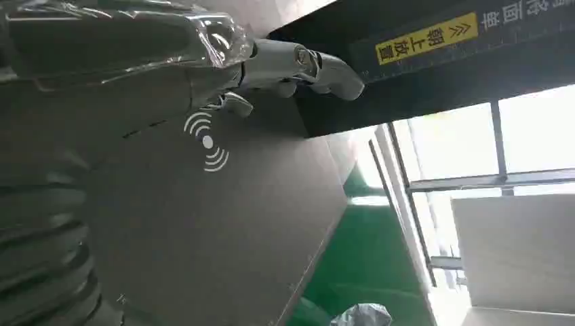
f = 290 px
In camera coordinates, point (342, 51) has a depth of 32.9 centimeters.
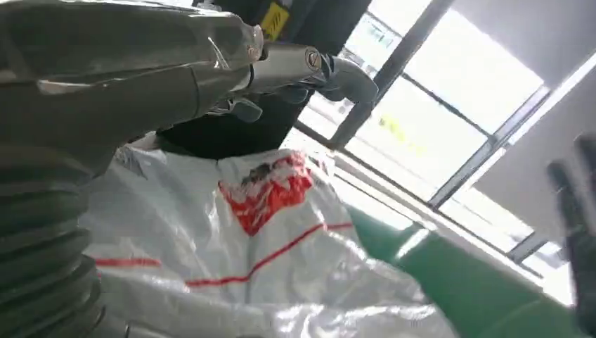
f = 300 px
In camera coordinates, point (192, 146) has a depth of 38.8 centimeters.
